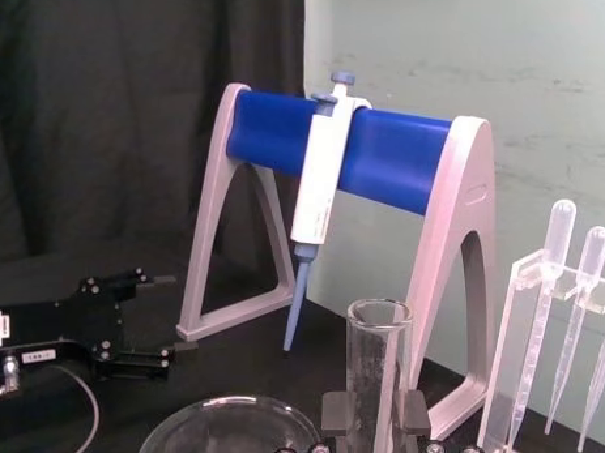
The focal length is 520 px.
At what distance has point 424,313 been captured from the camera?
1.179 feet

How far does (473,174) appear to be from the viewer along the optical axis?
1.149ft

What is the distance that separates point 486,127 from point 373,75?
0.557 metres

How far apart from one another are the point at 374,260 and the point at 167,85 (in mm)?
478

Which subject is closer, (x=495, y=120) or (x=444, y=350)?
(x=495, y=120)

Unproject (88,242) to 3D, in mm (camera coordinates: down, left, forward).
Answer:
(25, 337, 830)

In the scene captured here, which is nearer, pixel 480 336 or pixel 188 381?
pixel 480 336

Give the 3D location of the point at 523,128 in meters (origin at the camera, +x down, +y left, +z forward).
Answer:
(-0.138, -0.310, 0.709)

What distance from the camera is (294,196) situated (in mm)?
1015

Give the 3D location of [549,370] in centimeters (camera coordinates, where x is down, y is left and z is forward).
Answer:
(22.4, -38.6, 77.0)

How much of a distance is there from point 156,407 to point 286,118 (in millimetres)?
294

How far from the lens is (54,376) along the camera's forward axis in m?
0.511

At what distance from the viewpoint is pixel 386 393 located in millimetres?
134

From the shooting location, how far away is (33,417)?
1.500ft

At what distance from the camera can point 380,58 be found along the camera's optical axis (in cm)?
85.0

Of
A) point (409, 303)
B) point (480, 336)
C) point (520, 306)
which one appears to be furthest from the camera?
point (480, 336)

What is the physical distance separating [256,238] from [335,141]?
0.657 meters

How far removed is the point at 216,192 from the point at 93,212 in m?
0.360

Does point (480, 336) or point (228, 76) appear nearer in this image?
point (480, 336)

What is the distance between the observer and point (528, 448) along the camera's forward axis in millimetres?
422

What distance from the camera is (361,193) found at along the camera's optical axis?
0.412 metres

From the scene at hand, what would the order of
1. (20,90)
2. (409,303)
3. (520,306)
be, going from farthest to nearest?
(20,90)
(409,303)
(520,306)

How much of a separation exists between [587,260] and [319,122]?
0.214 metres
